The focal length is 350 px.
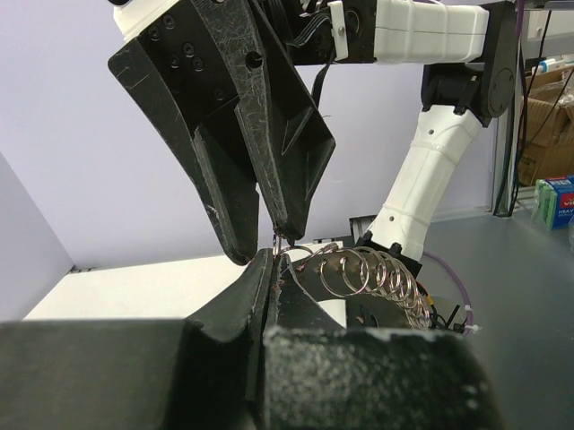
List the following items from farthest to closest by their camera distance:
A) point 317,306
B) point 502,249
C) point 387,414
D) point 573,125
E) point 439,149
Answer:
point 573,125 > point 502,249 > point 439,149 > point 317,306 > point 387,414

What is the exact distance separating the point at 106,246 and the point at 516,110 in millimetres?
950

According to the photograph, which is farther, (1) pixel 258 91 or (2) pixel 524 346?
(2) pixel 524 346

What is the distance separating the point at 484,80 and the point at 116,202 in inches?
30.64

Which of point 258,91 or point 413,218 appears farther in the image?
point 413,218

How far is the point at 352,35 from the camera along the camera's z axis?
0.972 feet

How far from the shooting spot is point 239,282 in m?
0.106

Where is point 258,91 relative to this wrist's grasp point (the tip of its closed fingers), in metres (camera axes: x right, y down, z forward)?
(-0.006, -0.072, 0.002)

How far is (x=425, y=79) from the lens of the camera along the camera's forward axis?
44.9cm

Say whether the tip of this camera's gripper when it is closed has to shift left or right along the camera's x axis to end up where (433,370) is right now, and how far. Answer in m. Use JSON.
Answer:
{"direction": "right", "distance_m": 0.018}

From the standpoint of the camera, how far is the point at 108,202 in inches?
33.02

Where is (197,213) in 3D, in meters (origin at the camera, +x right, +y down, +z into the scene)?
(-0.205, -0.013, 0.831)

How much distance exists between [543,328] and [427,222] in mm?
221

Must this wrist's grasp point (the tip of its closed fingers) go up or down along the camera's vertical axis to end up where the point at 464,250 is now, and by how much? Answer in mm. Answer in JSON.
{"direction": "down", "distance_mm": 40}

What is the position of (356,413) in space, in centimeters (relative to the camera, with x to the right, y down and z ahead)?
(0.6, 1.6, 2.9)

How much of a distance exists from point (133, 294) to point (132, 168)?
0.908 feet

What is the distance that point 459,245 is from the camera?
0.654m

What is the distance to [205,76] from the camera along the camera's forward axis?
17.4 cm

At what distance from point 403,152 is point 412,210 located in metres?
0.309

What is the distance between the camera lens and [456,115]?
1.412 ft

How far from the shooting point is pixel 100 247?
914 mm

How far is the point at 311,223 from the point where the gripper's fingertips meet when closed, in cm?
67.1

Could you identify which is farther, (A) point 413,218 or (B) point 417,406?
(A) point 413,218

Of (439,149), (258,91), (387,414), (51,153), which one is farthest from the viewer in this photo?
(51,153)

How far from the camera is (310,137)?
19.2cm

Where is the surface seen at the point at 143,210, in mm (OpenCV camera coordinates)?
(-340, -21, 841)
